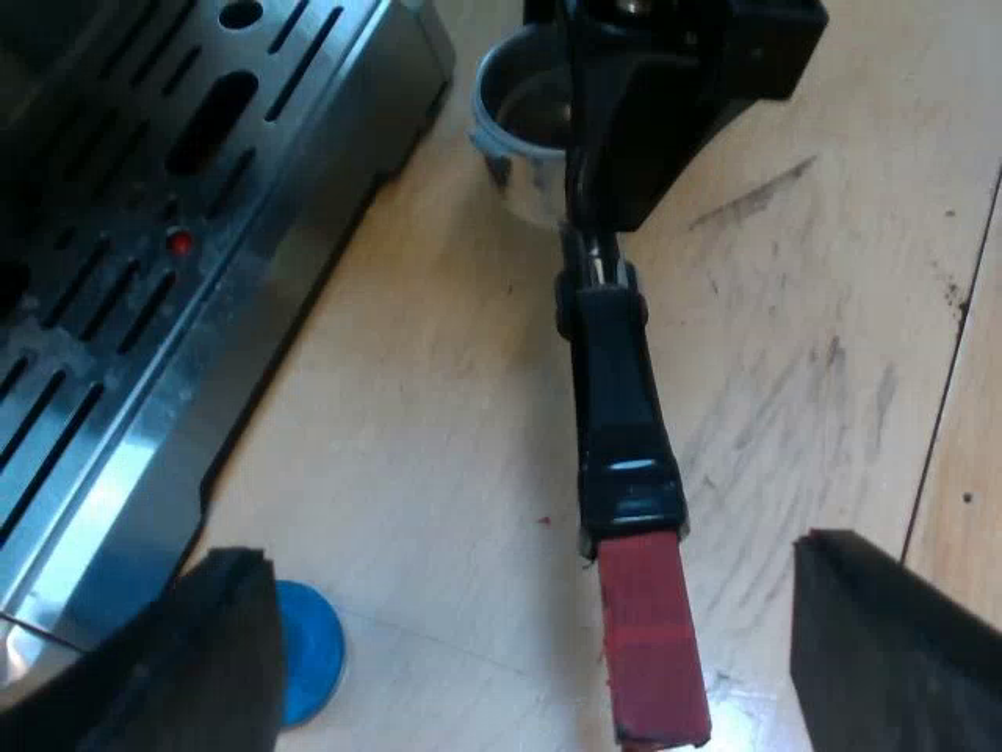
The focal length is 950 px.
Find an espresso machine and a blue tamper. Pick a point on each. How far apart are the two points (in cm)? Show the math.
Espresso machine: at (157, 267), depth ≈ 34.3 cm
Blue tamper: at (310, 650), depth ≈ 31.7 cm
Offset across the image ≈ 14.4 cm
Depth offset = 34.3 − 31.7 = 2.6 cm
Distance = √(offset across the image² + depth offset²) = √(14.4² + 2.6²) = 14.6 cm
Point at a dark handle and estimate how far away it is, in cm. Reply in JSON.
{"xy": [619, 392], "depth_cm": 24.0}
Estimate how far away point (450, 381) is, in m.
0.378
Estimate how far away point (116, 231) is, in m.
0.351
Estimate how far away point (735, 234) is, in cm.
40.1
